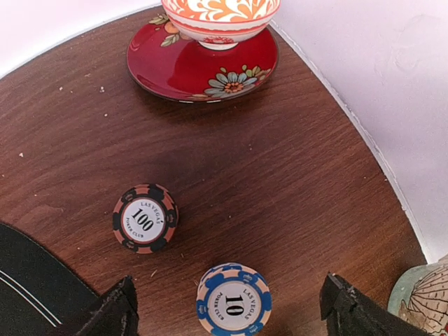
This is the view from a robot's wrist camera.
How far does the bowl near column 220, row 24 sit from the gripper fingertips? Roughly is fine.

188 millimeters.

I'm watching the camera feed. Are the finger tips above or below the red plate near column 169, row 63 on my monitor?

Below.

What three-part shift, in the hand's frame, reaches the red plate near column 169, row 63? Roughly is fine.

62 millimeters to the left; 94 millimeters up; 183 millimeters forward.

